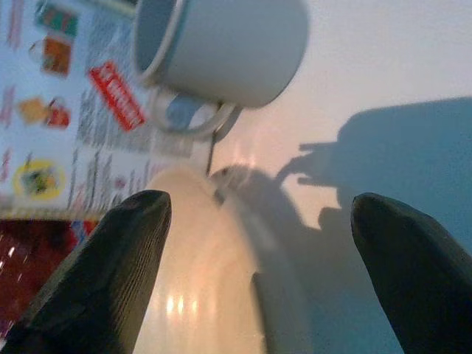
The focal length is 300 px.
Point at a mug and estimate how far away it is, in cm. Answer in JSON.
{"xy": [230, 51], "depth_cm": 14.4}
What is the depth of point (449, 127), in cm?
10.2
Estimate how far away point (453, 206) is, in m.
0.10
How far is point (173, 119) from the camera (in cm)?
19.9
